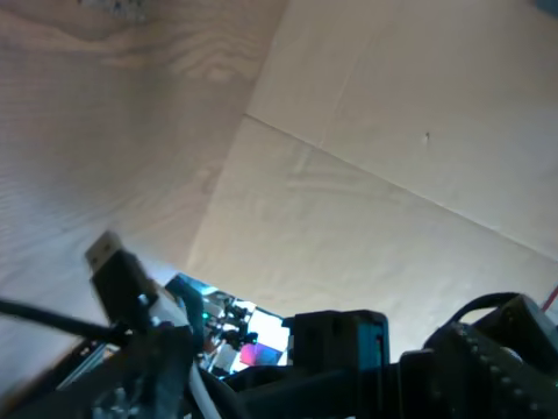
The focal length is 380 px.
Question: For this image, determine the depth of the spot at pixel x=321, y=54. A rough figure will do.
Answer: Approx. 75 cm

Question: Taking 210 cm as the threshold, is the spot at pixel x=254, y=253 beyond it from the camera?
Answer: No

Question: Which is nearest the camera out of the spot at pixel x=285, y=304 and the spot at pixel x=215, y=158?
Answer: The spot at pixel x=215, y=158

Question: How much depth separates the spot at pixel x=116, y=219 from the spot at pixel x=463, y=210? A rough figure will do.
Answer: Approx. 30 cm

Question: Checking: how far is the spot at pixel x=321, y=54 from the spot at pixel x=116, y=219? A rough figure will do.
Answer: Approx. 51 cm

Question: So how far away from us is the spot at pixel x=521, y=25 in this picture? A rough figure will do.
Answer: Approx. 66 cm

